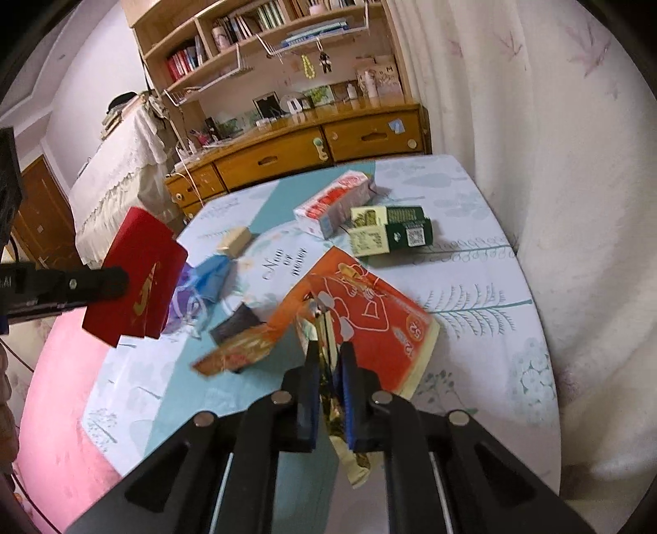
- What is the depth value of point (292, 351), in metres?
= 0.238
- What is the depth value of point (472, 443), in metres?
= 0.054
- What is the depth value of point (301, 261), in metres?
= 0.327
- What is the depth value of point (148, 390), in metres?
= 0.246
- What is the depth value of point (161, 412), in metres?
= 0.219
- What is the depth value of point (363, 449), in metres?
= 0.066
